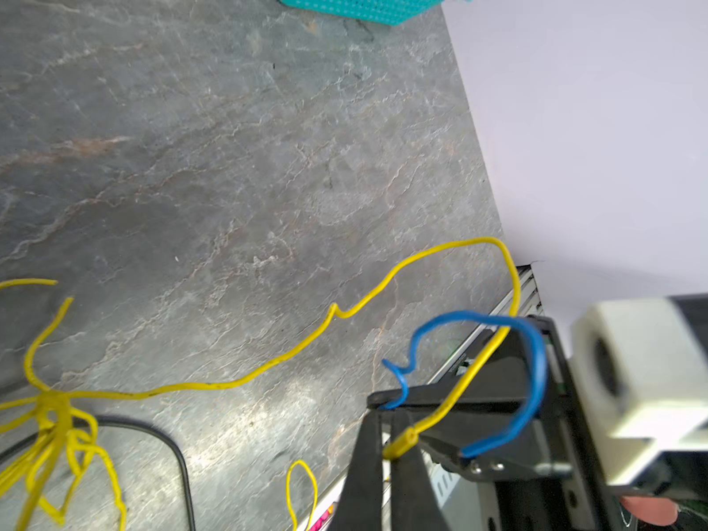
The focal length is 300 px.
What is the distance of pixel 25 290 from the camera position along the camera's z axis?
182mm

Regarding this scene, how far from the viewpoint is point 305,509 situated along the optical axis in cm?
25.8

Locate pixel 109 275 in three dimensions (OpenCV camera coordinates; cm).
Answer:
(-15.3, 0.5, 20.3)

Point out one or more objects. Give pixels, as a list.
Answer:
- yellow cable [468,372]

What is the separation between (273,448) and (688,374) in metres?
0.258

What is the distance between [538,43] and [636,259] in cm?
37.5

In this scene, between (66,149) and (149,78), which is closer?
(66,149)

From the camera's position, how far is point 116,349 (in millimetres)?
201

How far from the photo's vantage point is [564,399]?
0.449 feet

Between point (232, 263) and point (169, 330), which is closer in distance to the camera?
point (169, 330)

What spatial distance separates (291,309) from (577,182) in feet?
1.684

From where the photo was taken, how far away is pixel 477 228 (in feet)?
1.578

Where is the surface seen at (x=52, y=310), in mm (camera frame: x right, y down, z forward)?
(-170, 24, 187)

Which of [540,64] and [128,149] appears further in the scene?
[540,64]

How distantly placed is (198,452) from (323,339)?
117 millimetres

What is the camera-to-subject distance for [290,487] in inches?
9.94

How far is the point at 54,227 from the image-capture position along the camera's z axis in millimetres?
191

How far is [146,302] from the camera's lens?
0.212 meters
